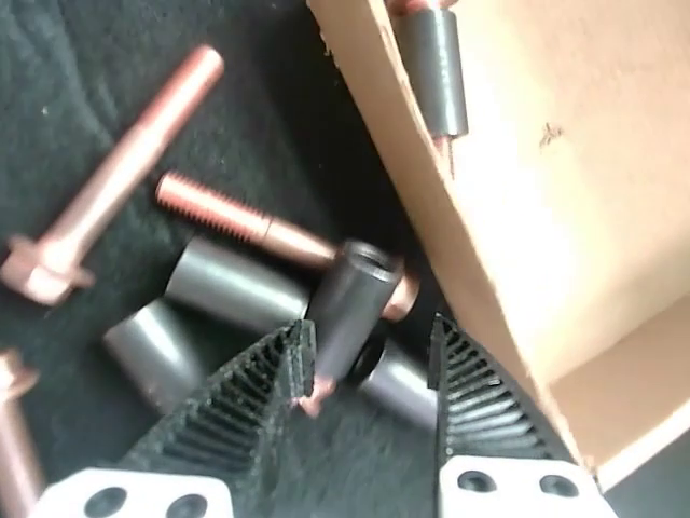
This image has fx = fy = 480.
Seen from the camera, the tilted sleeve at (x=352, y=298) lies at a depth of 116 mm.
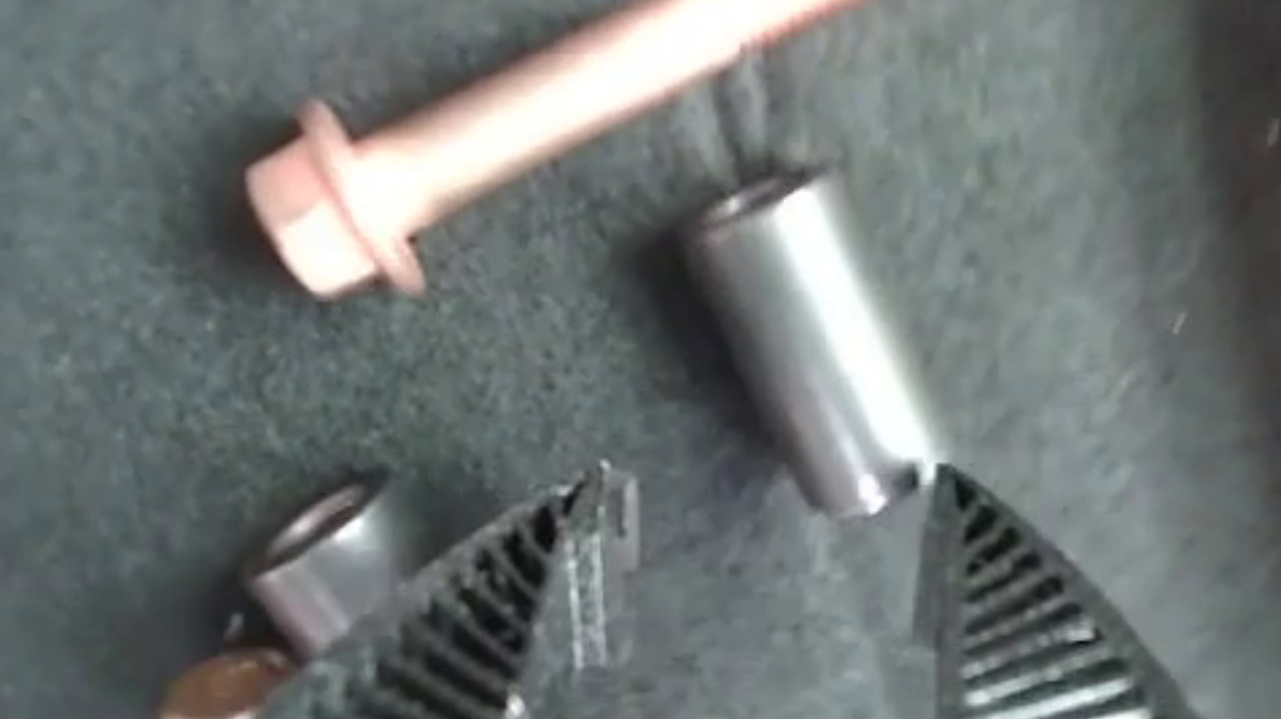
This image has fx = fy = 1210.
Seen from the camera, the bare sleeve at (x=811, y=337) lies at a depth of 122 mm.
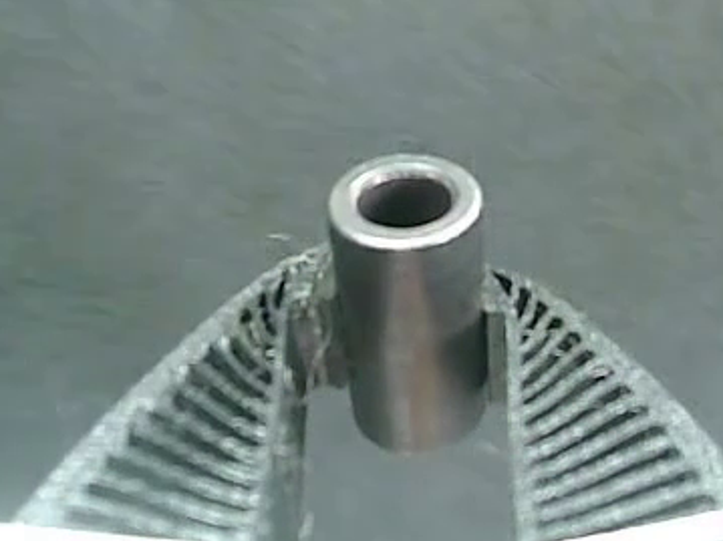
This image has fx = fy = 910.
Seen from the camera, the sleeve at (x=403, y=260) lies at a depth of 110 mm.
